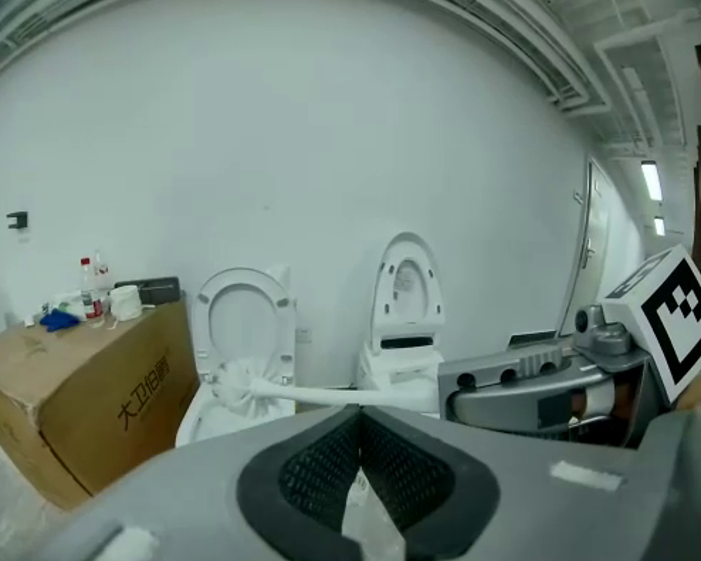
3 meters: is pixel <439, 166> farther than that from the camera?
no
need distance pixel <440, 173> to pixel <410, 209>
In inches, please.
About 11.0 inches, straight-line.
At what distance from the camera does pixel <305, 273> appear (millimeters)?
The camera is 1002 millimeters from pixel <305, 273>.
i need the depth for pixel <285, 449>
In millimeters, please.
I'd estimate 56 millimeters.
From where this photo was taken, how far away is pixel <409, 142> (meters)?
0.998 meters.
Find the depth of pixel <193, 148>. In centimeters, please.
Pixel <193, 148> sits about 76.8 centimeters away.
